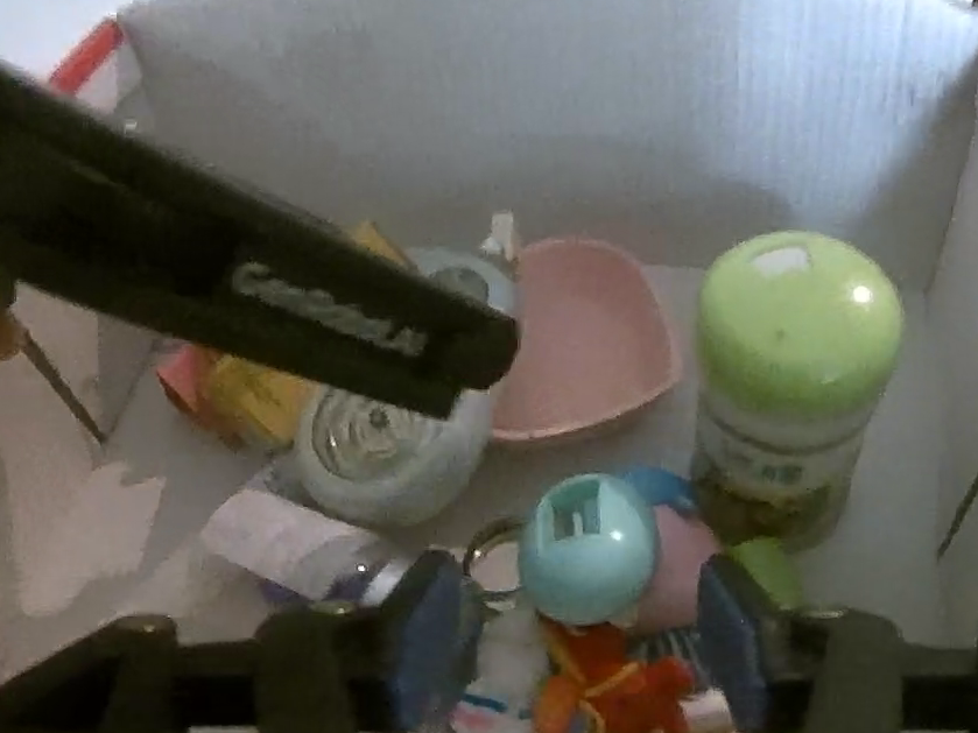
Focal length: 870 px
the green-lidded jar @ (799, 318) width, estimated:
39 mm
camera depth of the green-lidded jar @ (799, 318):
171 mm
